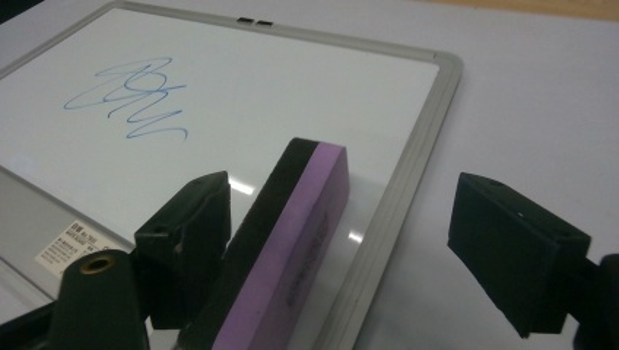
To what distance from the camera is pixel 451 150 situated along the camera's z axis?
22.3cm

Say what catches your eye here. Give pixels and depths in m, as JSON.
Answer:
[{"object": "eraser", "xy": [292, 241], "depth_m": 0.132}]

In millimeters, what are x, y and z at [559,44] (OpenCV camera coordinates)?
(220, -114, 276)

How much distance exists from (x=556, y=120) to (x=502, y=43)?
101 millimetres

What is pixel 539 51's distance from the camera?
273 mm

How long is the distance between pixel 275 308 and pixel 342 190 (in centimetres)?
7.8

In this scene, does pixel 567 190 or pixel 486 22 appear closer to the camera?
pixel 567 190

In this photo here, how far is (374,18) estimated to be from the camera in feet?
1.11

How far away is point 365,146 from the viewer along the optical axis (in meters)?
0.23

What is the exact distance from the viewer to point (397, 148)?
0.727ft

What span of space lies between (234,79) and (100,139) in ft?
0.41

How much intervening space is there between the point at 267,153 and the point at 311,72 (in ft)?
0.32

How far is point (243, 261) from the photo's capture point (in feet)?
0.41

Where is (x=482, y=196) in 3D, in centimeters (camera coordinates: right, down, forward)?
(4.4, 0.5, 8.0)

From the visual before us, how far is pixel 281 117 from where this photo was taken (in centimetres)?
25.3

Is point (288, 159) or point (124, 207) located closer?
point (288, 159)

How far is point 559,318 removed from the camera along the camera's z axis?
2.55 inches

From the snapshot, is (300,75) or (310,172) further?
(300,75)
